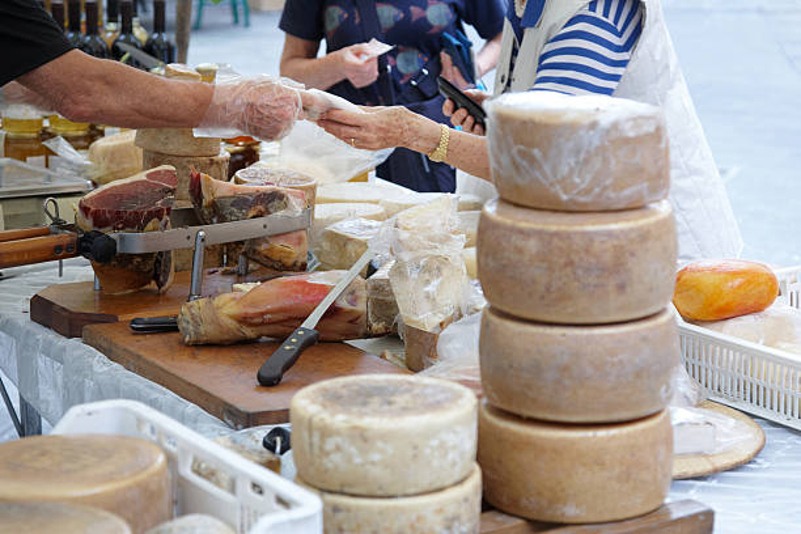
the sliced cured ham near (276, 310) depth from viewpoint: 2.2 meters
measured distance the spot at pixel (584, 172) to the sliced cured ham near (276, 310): 0.7 meters
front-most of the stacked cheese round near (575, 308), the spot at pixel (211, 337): The stacked cheese round near (575, 308)
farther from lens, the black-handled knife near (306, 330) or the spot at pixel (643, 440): The black-handled knife near (306, 330)
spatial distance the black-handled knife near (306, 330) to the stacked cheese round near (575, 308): 0.6 meters
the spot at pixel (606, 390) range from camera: 1.6 meters
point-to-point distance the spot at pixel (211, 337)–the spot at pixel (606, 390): 0.8 meters
